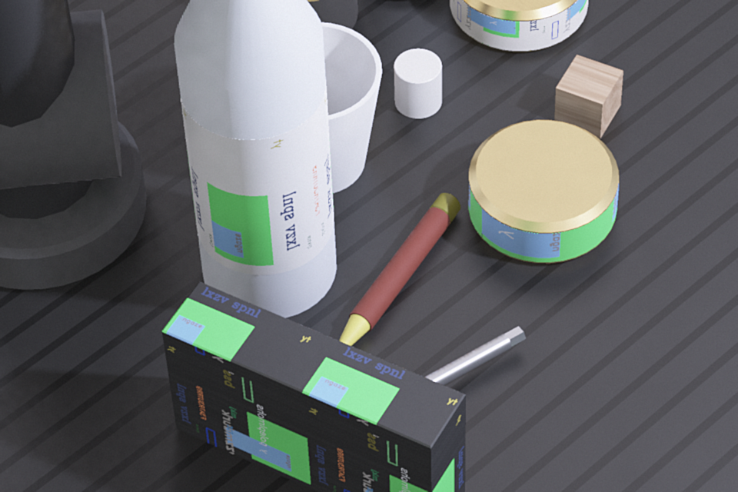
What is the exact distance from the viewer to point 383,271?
137.6 centimetres

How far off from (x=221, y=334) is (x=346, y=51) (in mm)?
233

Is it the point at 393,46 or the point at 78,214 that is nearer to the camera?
the point at 78,214

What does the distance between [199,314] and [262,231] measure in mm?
72

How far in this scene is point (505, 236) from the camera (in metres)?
1.381

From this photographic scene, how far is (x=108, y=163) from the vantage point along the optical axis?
1.337 metres

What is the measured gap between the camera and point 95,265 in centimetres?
138.9

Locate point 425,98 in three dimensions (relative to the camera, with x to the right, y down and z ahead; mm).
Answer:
(33, -88, 1454)

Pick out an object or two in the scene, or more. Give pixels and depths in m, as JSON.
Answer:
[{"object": "box", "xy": [309, 402], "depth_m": 1.237}, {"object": "block", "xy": [589, 95], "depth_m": 1.435}]

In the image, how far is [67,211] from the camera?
1.382 m

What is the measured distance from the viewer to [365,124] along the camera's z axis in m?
1.395

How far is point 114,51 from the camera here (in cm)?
151.0

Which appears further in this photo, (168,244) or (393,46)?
(393,46)

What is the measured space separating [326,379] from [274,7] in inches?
7.40

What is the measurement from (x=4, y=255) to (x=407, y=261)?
0.224 metres

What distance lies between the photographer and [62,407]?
1338 mm

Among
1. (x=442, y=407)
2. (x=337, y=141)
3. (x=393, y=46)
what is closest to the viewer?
(x=442, y=407)

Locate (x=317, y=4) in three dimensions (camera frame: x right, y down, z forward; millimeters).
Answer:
(-31, -145, 1479)
